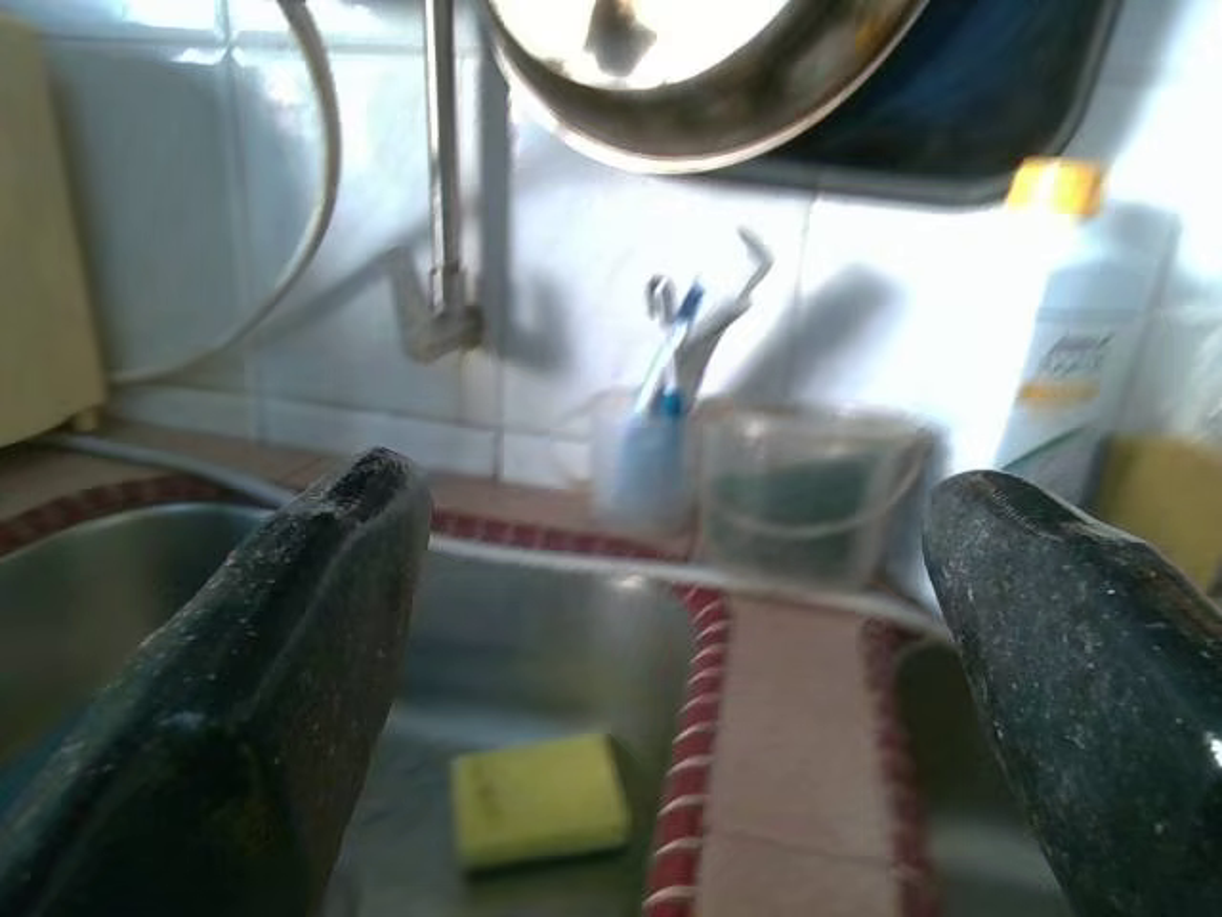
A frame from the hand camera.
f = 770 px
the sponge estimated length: 10 centimetres
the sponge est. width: 7 centimetres
